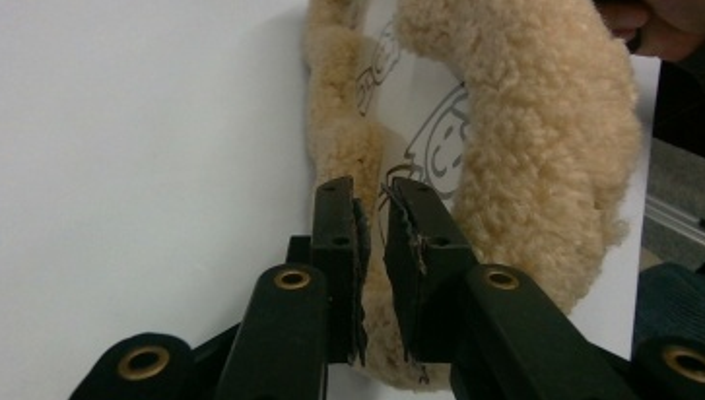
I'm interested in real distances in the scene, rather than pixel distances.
Straight-line distance, pixel <8, 80> to pixel <80, 96>? A rough figure will do.
4 cm.
Straight-line distance, pixel <49, 379> to pixel <562, 140>? A rough figure will do.
17 cm.
Straight-line distance, pixel <381, 101> to pixel <201, 179>? A rough figure will do.
10 cm.
Estimate the camera's range to pixel <562, 140>. A rough figure will do.
9 cm.
Work out how far pixel <381, 101> is from the camera's viewpoint. A rough figure will do.
18 cm.
Say which is more distant from the camera: pixel <8, 80> or pixel <49, 379>.
Pixel <8, 80>.
how much deeper in the frame is pixel <201, 179> than pixel <136, 282>
A rough figure will do.
4 cm.
What depth does the camera see pixel <80, 96> at? A rough figure will do.
23 cm.
